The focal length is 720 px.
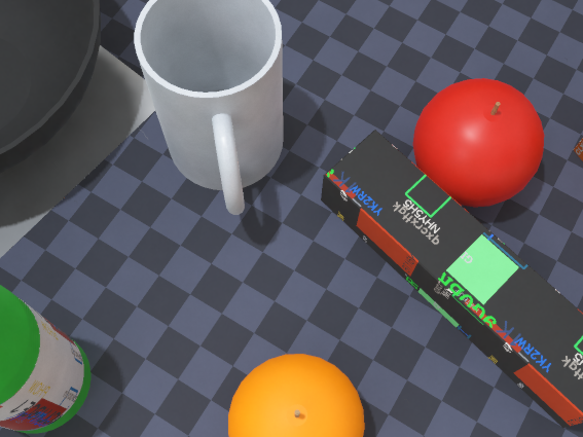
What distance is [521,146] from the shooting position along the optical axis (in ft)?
1.273

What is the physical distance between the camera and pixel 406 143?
1.507 feet

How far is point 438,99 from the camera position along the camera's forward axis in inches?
16.03

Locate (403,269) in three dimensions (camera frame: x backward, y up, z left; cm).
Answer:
(-41.5, -3.0, -6.5)

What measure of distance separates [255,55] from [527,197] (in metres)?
0.189

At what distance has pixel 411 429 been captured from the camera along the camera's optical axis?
0.393 meters

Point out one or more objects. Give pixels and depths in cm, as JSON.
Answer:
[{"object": "mug", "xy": [210, 57], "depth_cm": 43.4}, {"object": "box", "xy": [476, 282], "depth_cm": 38.6}]

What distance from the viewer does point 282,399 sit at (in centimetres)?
33.8

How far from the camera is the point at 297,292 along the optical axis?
42.2 cm

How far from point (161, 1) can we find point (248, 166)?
104 millimetres

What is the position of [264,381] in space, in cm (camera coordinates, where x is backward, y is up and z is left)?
(-34.7, -7.9, 1.3)

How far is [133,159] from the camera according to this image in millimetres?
454

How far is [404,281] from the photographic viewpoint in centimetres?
42.5
